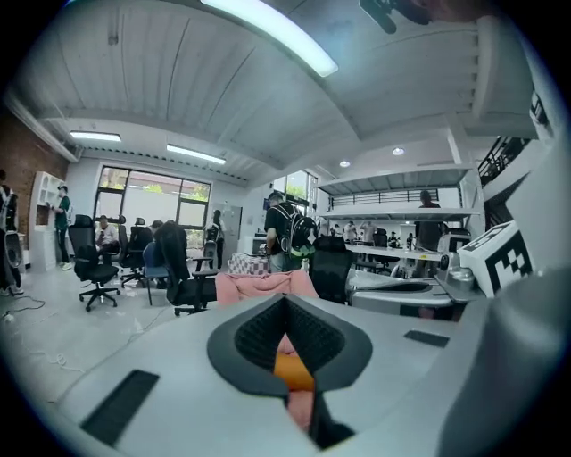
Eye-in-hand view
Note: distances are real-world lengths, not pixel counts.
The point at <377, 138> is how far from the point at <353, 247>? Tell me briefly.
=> It's about 1.78 meters.
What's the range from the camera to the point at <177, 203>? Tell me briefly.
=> It's about 3.33 meters away.
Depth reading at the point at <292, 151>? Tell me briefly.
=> Around 2.72 meters.
